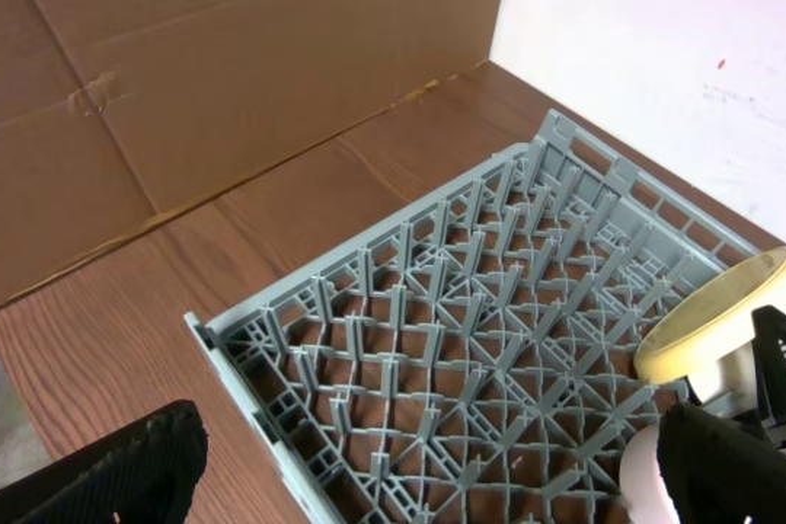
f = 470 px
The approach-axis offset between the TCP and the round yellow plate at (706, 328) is 25 cm.
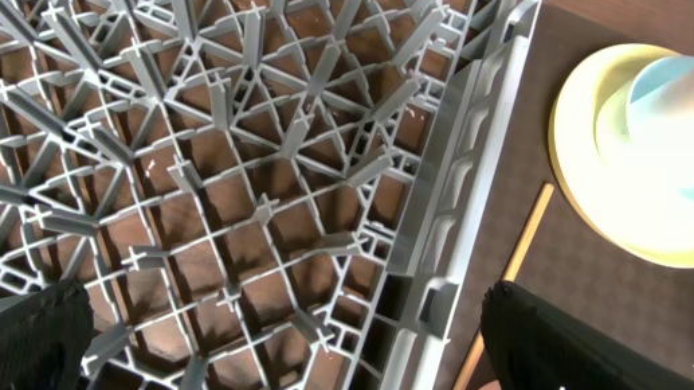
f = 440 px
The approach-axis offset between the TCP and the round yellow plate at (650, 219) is 22 cm.
